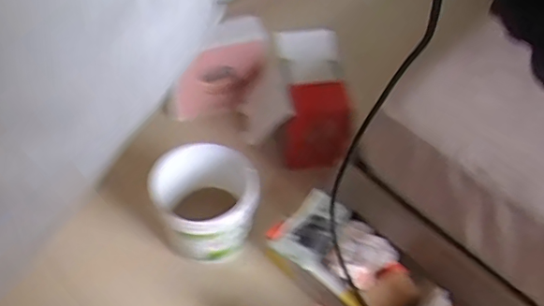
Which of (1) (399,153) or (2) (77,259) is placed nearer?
(1) (399,153)

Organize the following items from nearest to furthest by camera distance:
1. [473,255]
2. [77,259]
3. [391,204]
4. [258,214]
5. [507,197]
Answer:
[507,197] → [473,255] → [391,204] → [77,259] → [258,214]

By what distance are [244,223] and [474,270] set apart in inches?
23.23

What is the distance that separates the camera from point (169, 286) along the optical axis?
146.8 centimetres

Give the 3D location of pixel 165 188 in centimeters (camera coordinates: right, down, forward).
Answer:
(-30.7, 10.2, 154.1)

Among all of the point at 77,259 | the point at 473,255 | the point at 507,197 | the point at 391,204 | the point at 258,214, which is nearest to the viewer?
the point at 507,197

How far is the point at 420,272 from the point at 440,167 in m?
0.372

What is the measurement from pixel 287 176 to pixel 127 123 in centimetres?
143.0

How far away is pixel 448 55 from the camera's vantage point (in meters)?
1.074

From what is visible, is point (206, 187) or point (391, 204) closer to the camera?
point (391, 204)

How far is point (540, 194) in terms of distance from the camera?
0.980m

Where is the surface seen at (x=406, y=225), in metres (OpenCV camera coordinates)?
(0.333, 0.180, 1.319)

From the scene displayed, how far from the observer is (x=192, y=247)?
147.6cm

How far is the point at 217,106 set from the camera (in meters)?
1.730

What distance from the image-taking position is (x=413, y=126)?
108.2cm

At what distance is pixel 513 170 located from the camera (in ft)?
3.227

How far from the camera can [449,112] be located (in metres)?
1.269

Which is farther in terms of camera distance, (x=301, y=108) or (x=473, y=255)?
(x=301, y=108)

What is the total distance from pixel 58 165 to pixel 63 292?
4.443 ft

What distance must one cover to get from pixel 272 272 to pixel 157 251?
0.326 m

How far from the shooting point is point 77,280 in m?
1.448

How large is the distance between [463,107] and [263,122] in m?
0.609

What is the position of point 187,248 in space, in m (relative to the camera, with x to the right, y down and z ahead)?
(-0.234, 0.265, 1.484)
